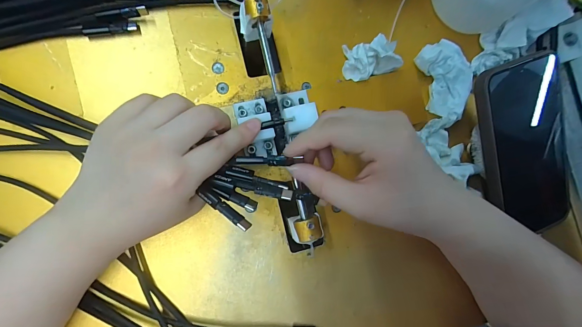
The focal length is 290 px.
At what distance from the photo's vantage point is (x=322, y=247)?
0.254 m

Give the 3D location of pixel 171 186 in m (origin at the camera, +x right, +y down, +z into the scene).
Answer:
(-0.069, 0.013, 0.170)

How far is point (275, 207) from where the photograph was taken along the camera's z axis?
250mm

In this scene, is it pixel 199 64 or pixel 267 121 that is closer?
pixel 267 121

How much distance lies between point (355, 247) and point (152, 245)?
16.7 centimetres

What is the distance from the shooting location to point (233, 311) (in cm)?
23.8

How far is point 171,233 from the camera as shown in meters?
0.236

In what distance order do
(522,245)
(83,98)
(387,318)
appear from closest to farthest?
(522,245) < (83,98) < (387,318)

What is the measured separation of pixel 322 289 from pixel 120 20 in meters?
0.279

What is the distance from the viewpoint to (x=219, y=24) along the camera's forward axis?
10.02 inches

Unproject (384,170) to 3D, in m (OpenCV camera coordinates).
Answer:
(0.053, 0.004, 0.167)

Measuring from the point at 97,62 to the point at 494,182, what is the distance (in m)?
0.348

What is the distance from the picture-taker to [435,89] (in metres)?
0.271

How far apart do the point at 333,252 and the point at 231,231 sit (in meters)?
0.090

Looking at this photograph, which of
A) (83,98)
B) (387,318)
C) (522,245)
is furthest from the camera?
(387,318)

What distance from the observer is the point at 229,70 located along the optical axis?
253 mm

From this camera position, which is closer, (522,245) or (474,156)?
(522,245)

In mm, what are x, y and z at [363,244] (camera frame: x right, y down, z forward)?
(63, 70, 255)

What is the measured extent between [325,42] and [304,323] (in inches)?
9.83

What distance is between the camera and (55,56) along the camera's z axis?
0.231 m

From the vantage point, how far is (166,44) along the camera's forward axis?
0.246 meters

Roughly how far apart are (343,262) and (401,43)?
0.685ft
